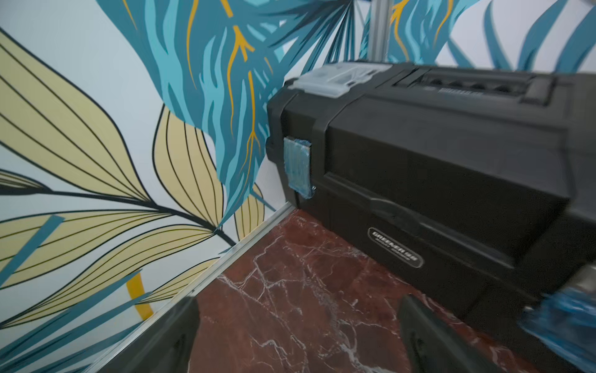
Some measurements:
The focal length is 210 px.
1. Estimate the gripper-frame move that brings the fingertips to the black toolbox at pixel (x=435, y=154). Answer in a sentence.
It's 4.0 inches to the right, 1.5 inches up and 3.3 inches forward in the gripper's frame.
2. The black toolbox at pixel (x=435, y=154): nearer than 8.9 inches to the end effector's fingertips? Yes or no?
Yes.
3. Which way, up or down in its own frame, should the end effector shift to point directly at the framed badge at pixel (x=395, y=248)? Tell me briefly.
It's down.
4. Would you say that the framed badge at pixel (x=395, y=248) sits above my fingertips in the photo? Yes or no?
Yes.
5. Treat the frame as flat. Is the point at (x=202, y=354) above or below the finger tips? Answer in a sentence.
The point at (x=202, y=354) appears below the finger tips in the frame.
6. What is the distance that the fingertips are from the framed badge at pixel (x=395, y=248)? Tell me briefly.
Close to 6.7 inches.
